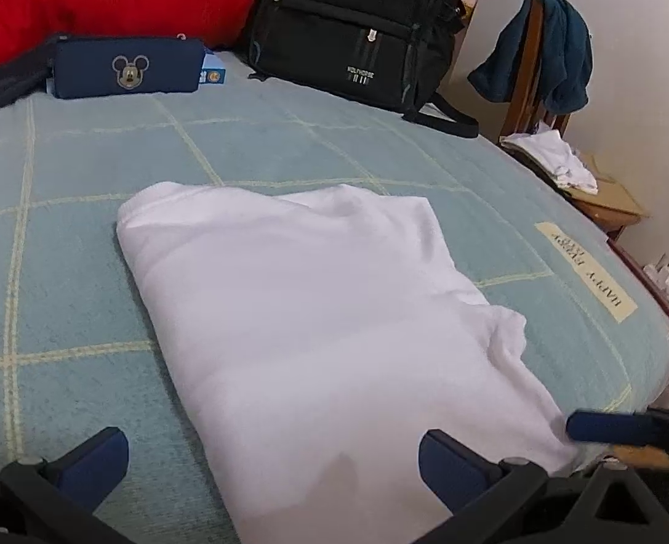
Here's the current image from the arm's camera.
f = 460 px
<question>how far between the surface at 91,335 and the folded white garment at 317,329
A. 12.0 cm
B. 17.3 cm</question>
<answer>A</answer>
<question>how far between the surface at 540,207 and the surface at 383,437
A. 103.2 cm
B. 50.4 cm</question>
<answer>B</answer>
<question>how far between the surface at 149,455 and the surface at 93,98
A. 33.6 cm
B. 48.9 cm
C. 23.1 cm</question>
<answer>B</answer>
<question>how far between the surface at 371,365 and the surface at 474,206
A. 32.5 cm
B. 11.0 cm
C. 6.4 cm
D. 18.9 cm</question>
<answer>A</answer>
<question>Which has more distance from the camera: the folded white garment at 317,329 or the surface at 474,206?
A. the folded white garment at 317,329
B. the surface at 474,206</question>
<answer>B</answer>
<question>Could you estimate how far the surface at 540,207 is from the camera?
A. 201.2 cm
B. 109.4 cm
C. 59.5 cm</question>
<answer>C</answer>
